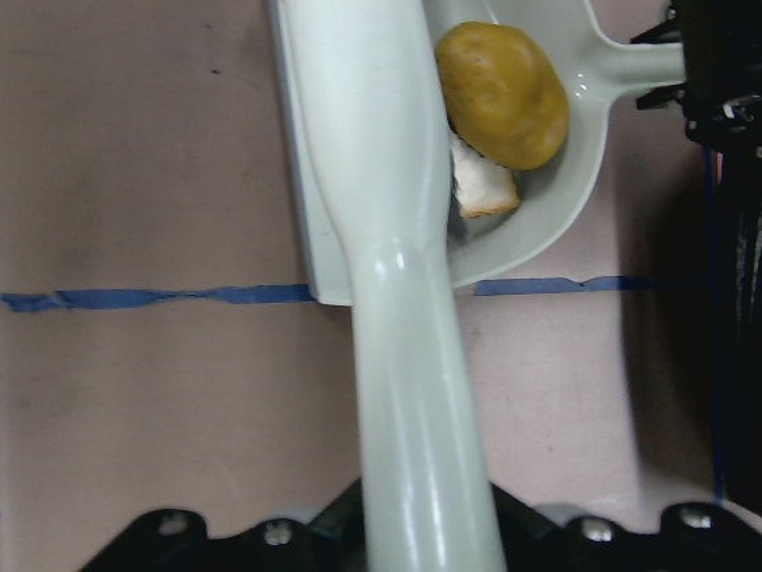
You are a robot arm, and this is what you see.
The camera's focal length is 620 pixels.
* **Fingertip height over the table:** 19.7 cm
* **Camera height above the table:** 34.1 cm
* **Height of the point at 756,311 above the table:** 3.8 cm
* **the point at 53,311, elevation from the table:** 0.0 cm
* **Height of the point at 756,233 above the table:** 4.1 cm
